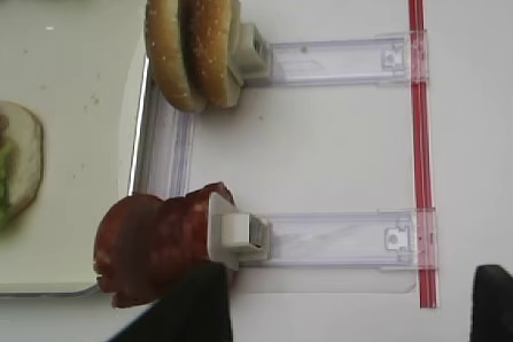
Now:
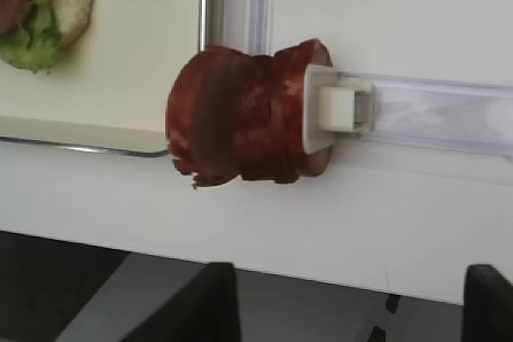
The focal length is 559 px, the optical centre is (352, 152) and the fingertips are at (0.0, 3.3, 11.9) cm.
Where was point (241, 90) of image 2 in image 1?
[159, 219]
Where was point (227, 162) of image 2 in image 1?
[145, 284]
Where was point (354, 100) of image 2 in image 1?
[250, 221]
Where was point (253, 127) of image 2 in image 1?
[167, 246]
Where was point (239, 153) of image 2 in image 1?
[155, 269]
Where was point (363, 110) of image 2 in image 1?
[260, 236]
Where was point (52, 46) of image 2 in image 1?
[0, 213]
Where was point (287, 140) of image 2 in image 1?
[194, 250]
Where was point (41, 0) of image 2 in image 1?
out of view
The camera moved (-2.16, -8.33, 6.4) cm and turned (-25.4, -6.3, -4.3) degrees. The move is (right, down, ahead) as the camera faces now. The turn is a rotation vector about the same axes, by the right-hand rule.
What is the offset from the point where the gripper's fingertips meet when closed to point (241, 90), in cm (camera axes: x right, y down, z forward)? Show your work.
Same point in image 1: (159, 219)
Lens distortion: small
Corrected for the turn = (159, 219) rotated by (25.4, 6.3, 4.3) degrees = (223, -47)
Shift in y = -47 - 90 = -137 px
Pixels from centre = -47 - 152 = -199 px
Depth = (focal length · move down - pixels from centre · move ahead) / shift = (559 · (-8.33) - (-199) · 6.4) / (-137) = (-4656.47 - (-1273.6)) / (-137) = -3382.87 / (-137) = 24.7 cm
Right of the camera = (x - centre x) · depth / focal length = (241 - 352) · 24.7 / 559 = -4.9 cm
Down from the camera = (y - centre y) · depth / focal length = (90 - 152) · 24.7 / 559 = -2.7 cm
From the fingertips = (right, down, depth) - fingertips = (-4.9, -2.7, 24.7) - (0.0, 3.3, 11.9) = (-4.9, -6.0, 12.8) cm
Would the fingertips close on that exact spot? no
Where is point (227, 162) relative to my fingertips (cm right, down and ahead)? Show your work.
Same point in image 1: (145, 284)
Lens distortion: small
Corrected for the turn = (145, 284) rotated by (25.4, 6.3, 4.3) degrees = (213, 19)
Shift in y = 19 - 162 = -143 px
Pixels from centre = 19 - 152 = -133 px
Depth = (focal length · move down - pixels from centre · move ahead) / shift = (559 · (-8.33) - (-133) · 6.4) / (-143) = (-4656.47 - (-851.2)) / (-143) = -3805.27 / (-143) = 26.6 cm
Right of the camera = (x - centre x) · depth / focal length = (227 - 352) · 26.6 / 559 = -5.9 cm
Down from the camera = (y - centre y) · depth / focal length = (162 - 152) · 26.6 / 559 = 0.5 cm
From the fingertips = (right, down, depth) - fingertips = (-5.9, 0.5, 26.6) - (0.0, 3.3, 11.9) = (-5.9, -2.8, 14.7) cm
Would the fingertips close on that exact spot? no
